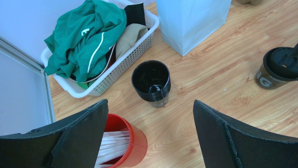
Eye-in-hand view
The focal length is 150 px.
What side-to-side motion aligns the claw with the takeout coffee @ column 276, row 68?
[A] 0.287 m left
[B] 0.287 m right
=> [B] 0.287 m right
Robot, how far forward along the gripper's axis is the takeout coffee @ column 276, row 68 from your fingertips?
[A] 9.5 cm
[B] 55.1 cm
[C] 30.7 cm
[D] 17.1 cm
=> [D] 17.1 cm
